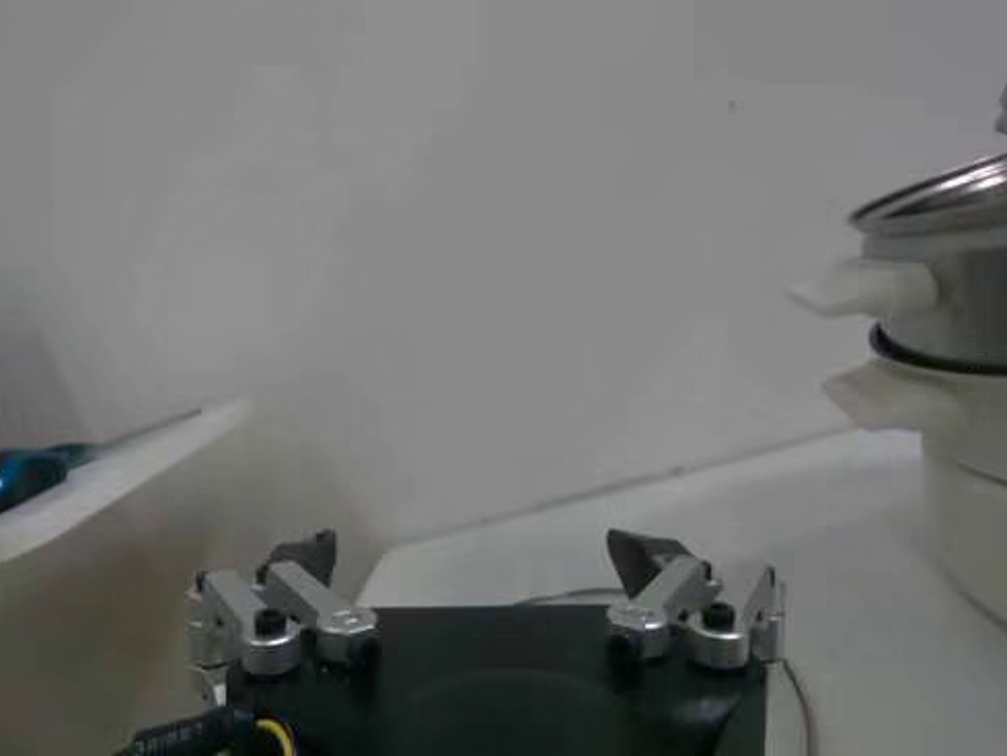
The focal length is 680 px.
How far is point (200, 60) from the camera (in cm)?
69.0
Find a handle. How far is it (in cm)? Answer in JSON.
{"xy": [890, 399], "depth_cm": 32.8}
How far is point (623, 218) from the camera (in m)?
0.646
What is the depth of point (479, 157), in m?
0.659
